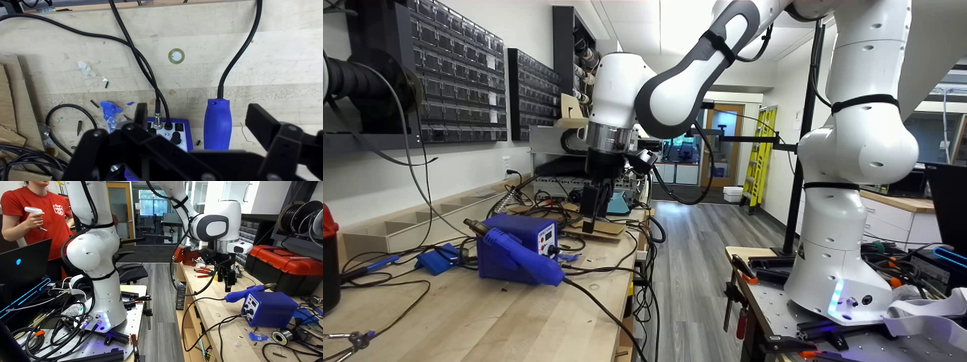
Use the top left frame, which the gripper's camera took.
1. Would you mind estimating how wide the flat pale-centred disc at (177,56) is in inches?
~1.1 inches
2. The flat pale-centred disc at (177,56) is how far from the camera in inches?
~12.0 inches
